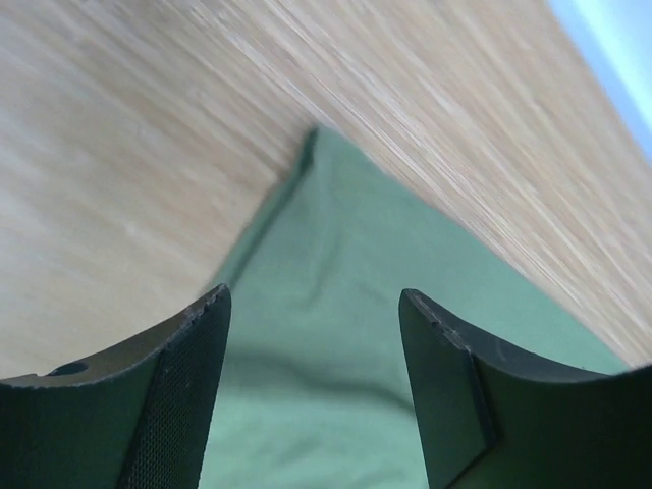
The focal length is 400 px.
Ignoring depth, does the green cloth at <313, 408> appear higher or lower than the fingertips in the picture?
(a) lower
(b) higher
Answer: a
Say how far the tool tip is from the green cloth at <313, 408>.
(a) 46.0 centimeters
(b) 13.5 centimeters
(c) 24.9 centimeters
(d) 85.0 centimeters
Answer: b
